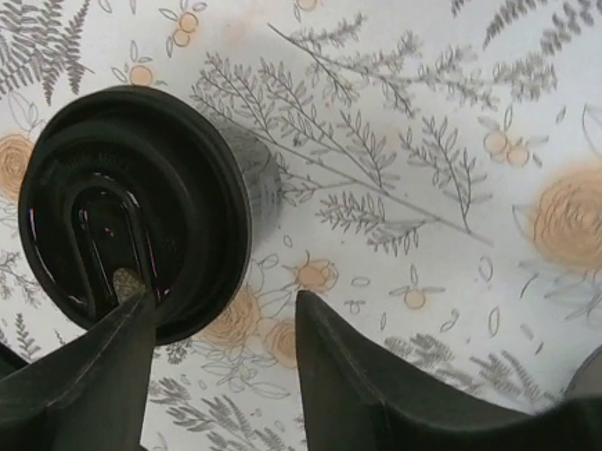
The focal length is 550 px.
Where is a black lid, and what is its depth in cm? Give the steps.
Location: (134, 195)
Endpoints: (23, 187), (250, 237)
Size in pixels = sqrt((250 - 23)^2 + (237 - 187)^2) = 232 px
Physical size ≈ 7.9 cm
Distance from the camera = focal length * physical size / size in pixels = 550 * 7.9 / 232 = 18.7 cm
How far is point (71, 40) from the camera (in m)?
0.288
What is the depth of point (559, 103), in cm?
21.5
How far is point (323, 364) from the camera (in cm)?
10.8
